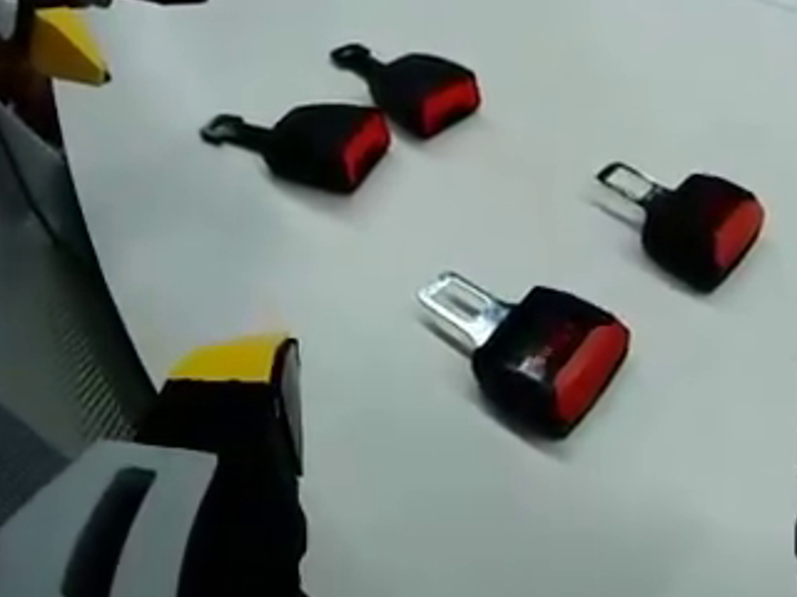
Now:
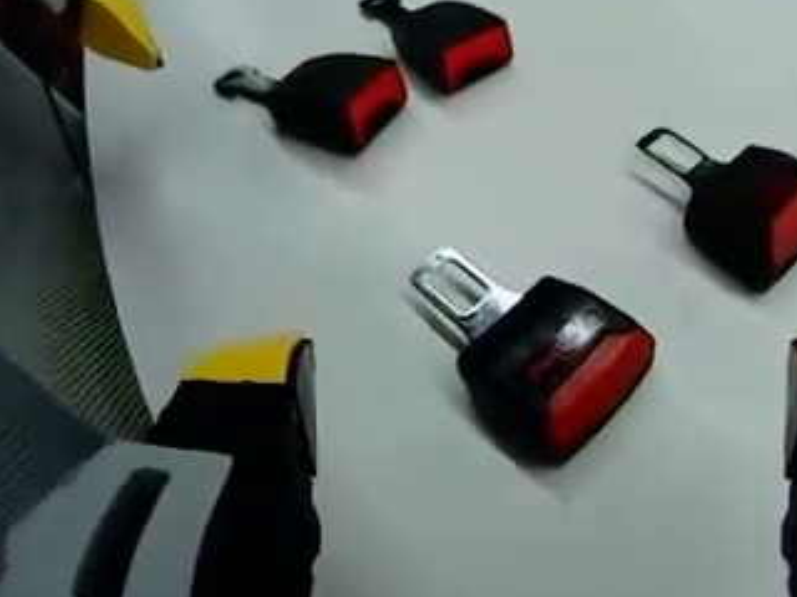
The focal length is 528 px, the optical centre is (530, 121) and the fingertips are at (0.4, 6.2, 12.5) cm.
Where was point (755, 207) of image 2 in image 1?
[700, 224]
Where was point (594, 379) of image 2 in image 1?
[586, 364]
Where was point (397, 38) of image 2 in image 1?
[373, 88]
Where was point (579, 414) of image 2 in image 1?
[576, 393]
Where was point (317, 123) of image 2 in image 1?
[313, 167]
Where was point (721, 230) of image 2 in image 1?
[672, 244]
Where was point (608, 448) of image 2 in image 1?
[598, 423]
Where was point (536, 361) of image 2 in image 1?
[538, 353]
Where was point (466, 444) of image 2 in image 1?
[479, 428]
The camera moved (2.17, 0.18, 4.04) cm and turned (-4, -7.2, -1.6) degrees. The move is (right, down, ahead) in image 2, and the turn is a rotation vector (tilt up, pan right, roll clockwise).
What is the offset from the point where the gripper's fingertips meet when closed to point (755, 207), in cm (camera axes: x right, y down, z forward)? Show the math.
In image 1: (700, 224)
Lens distortion: too large to triangulate
Depth: about 17.8 cm
Right of the camera: about 8.2 cm
Down from the camera: about 3.2 cm
Offset = (right, down, depth) - fingertips = (8.2, 3.2, 17.8) - (0.4, 6.2, 12.5) = (7.8, -3.0, 5.3) cm
Between the fingers? no
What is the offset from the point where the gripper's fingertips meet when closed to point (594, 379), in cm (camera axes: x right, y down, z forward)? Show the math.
In image 1: (586, 364)
Lens distortion: significant, but it mostly cancels in the depth
With the camera's turn undone = (586, 364) rotated by (4, 7.2, 1.6) degrees = (645, 327)
Shift in y = 327 - 379 = -52 px
Pixels from centre = 327 - 121 = 206 px
Depth = (focal length * move down - pixels from centre * move ahead) / shift = (528 * 0.18 - 206 * 4.04) / (-52) = (95.04 - 832.24) / (-52) = -737.2 / (-52) = 14.2 cm
Right of the camera: about 1.9 cm
Down from the camera: about 7.6 cm
Offset = (right, down, depth) - fingertips = (1.9, 7.6, 14.2) - (0.4, 6.2, 12.5) = (1.5, 1.4, 1.7) cm
Between the fingers? no
